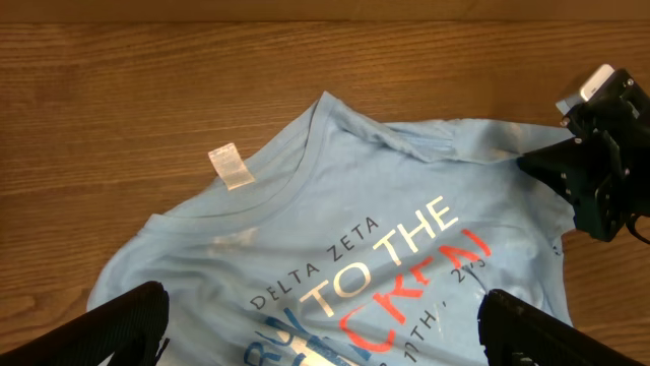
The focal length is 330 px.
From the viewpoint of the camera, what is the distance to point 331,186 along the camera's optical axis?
33.5 centimetres

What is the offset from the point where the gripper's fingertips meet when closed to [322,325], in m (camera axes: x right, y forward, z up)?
(-0.002, 0.213, -0.099)

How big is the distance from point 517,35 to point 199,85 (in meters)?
0.396

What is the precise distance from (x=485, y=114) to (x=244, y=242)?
31.0 centimetres

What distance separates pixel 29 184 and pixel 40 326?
12.2cm

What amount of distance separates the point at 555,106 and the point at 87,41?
532 millimetres

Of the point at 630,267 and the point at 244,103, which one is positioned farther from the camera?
the point at 630,267

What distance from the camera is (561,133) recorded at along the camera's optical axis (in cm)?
39.9

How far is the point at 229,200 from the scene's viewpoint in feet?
1.026

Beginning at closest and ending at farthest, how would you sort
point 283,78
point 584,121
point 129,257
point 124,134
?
1. point 584,121
2. point 129,257
3. point 124,134
4. point 283,78

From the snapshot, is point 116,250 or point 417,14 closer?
point 116,250

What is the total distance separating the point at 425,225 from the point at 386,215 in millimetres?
43

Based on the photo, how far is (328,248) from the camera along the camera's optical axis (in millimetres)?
322

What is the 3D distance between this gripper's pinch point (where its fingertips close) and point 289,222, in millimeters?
227

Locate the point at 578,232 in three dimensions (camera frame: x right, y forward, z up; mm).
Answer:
(293, 378, -56)

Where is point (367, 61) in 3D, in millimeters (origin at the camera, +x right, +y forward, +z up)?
(47, 375, 139)

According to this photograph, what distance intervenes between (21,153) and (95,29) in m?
0.138

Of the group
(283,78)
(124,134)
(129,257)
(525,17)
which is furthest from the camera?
(525,17)

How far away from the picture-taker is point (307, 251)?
0.318 meters

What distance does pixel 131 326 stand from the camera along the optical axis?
0.257ft

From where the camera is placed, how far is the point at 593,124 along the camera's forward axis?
10.01 inches

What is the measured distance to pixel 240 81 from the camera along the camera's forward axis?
13.53 inches

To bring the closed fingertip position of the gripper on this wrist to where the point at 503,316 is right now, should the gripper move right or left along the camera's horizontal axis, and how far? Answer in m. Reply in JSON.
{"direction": "right", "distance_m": 0.046}

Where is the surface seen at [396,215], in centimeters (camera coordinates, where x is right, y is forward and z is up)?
(7.3, 34.1, -3.2)

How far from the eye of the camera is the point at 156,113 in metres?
0.322

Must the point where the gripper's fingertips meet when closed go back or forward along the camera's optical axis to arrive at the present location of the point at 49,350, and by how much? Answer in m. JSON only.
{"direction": "back", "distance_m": 0.038}
